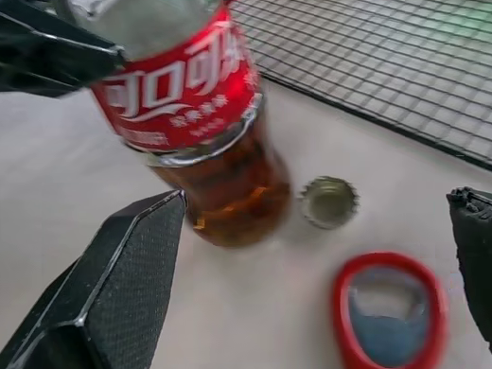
Is a rightward sweep from the image centre the one that risks meeting the red bottle opener? Answer in JSON.
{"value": "yes"}
If a hand at the photo's centre retreats from the red bottle opener, does it go left or right? Answer in JSON.
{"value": "left"}
If you index the photo as a matrix with rows counted from the top, does the red bottle opener sit in an earlier row than the loose metal cap at (327, 201)? Answer in JSON.
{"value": "no"}
If rows were numbered upward starting from the bottom edge, which of the loose metal cap at (327, 201) or the red bottle opener would be in a lower-numbered row? Answer in JSON.
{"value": "the red bottle opener"}
